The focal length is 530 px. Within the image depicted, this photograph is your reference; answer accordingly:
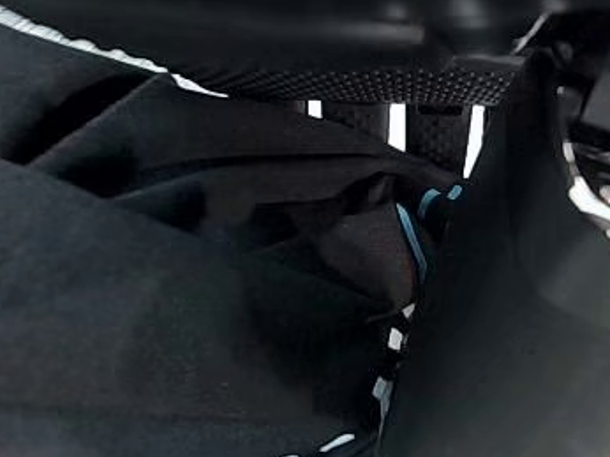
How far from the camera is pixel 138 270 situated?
10.0 cm

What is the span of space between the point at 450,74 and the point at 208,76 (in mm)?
39

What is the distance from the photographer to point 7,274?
0.100 m

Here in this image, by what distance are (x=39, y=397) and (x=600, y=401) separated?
3.53 inches

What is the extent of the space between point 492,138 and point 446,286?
0.071 ft

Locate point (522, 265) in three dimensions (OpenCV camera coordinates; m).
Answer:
(0.025, 0.004, 0.059)

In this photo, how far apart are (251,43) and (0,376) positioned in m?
0.071

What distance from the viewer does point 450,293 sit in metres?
0.072

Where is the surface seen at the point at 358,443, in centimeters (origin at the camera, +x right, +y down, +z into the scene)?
(1.1, 4.3, 11.0)

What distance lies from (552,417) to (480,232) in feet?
0.089

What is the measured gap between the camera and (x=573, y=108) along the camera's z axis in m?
0.059

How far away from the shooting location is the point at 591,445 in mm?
69

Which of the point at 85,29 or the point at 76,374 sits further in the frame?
the point at 76,374

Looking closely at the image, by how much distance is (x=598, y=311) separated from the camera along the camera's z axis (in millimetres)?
57

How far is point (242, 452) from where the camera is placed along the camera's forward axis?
0.105 metres

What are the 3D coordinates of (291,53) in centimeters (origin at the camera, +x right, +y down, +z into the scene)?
(-0.2, -2.2, 7.0)

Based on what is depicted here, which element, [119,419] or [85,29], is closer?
[85,29]

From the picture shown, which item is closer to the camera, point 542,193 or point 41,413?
point 542,193

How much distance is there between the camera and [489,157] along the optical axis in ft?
0.216

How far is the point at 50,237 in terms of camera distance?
100 mm
